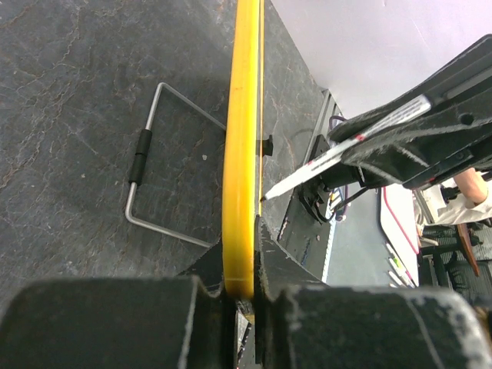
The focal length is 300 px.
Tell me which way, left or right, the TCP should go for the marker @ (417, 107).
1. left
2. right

2

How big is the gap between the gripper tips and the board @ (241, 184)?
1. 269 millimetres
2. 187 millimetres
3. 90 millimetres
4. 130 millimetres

3

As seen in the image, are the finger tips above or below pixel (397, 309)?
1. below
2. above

2

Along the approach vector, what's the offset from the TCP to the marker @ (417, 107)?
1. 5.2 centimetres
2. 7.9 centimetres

2

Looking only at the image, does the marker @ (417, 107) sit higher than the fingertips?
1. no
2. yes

2

